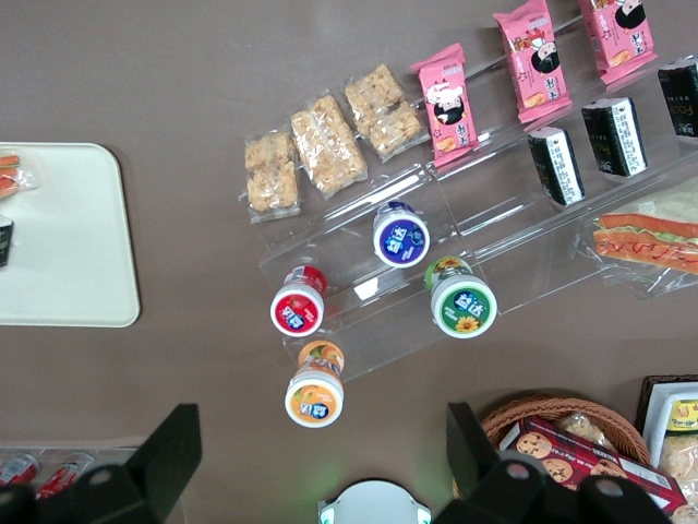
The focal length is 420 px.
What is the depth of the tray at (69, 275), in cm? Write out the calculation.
Physical size ≈ 27.1 cm
Opposite edges: (69, 143), (69, 325)
Apparent size = 325 − 143 = 182 px
Distance = focal length × physical size / apparent size = 420 × 27.1 / 182 = 62.5 cm
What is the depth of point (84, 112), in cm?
54.6
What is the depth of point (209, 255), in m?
0.60
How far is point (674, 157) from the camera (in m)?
0.43
